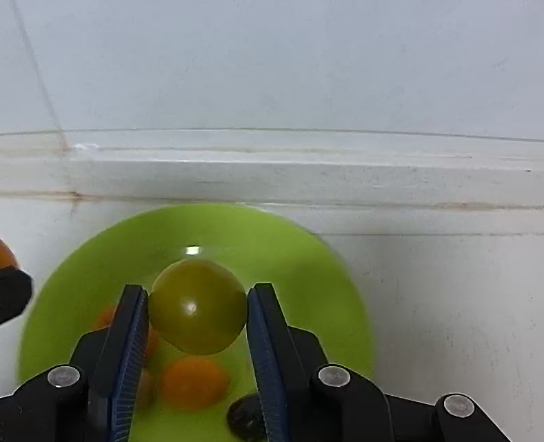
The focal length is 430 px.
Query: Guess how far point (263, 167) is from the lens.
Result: 318 millimetres.
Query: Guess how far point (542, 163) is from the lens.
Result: 309 millimetres.
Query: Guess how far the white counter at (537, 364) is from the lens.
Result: 246 millimetres.
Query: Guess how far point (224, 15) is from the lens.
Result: 241 millimetres.
